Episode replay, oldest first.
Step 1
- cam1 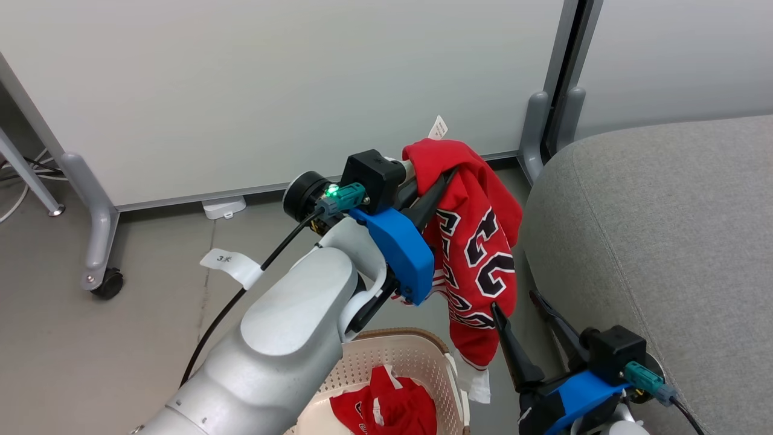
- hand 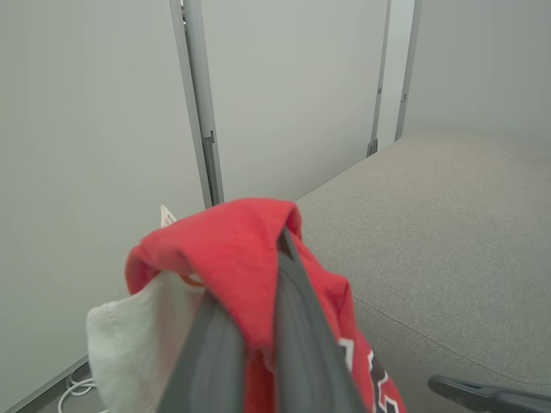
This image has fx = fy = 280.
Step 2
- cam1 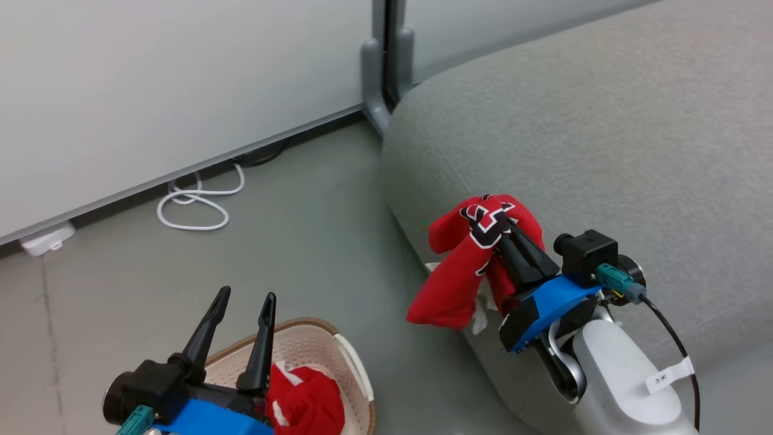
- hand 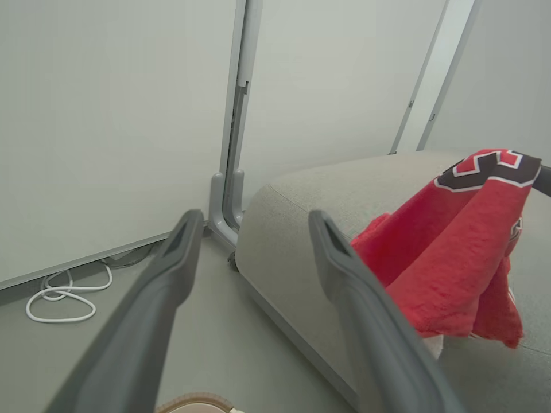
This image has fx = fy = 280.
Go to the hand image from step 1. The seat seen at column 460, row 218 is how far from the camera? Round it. 55 cm
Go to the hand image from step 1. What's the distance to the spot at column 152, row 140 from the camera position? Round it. 62 cm
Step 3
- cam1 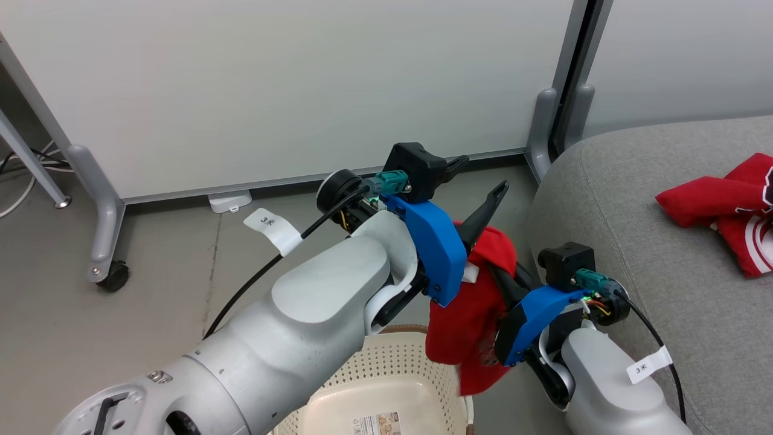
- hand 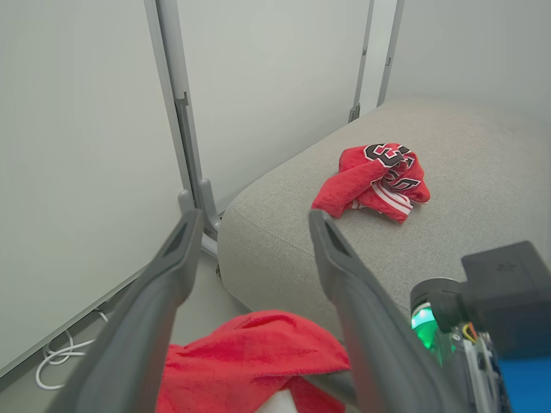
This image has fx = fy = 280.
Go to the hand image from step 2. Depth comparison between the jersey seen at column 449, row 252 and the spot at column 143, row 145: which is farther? the spot at column 143, row 145
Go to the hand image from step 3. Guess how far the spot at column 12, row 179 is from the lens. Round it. 46 cm
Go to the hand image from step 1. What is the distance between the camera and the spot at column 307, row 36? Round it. 90 cm
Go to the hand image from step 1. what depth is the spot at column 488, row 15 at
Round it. 102 cm
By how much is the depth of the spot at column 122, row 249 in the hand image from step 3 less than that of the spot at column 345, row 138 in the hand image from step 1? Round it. 64 cm
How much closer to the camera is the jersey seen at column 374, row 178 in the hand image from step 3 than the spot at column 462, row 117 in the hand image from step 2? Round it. 84 cm
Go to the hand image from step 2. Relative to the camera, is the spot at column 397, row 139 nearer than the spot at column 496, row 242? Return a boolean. false
